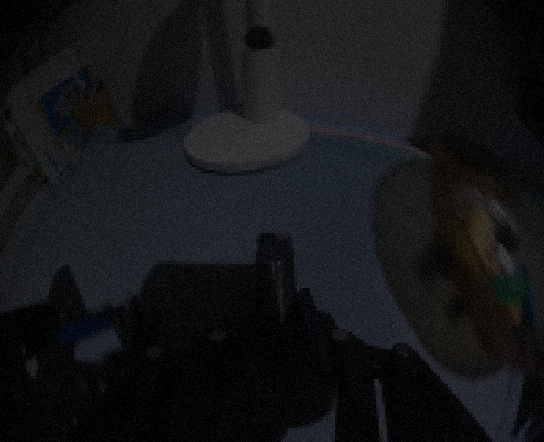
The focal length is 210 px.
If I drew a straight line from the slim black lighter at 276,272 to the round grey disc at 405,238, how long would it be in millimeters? I'd say 118 mm.
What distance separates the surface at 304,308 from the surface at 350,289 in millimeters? Roughly 53 mm.
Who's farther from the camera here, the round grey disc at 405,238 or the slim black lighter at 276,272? The round grey disc is the farther one.
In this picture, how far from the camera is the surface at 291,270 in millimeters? The surface at 291,270 sits about 135 mm away.
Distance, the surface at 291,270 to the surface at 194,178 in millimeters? Roughly 148 mm.
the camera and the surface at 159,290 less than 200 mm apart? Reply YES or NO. YES
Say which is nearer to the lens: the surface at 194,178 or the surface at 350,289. It's the surface at 350,289.
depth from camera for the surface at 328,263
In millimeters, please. I'd estimate 150 mm.
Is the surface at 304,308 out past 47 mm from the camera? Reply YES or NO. YES
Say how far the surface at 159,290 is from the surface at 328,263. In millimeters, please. approx 130 mm
